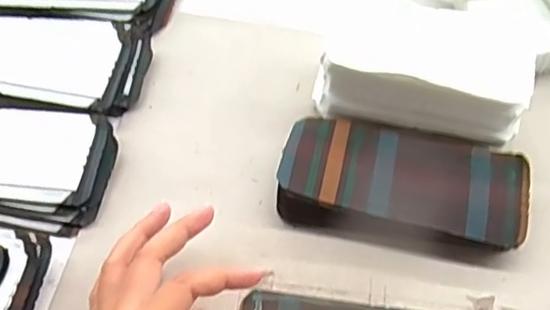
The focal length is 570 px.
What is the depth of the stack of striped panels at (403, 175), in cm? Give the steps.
Edges: (278, 165), (529, 198)
Real span ≈ 18.0 cm
Span in pixels = √((529 − 278)² + (198 − 165)²) = 253 px
Depth = focal length × real span / span in pixels = 570 × 18.0 / 253 = 40.6 cm
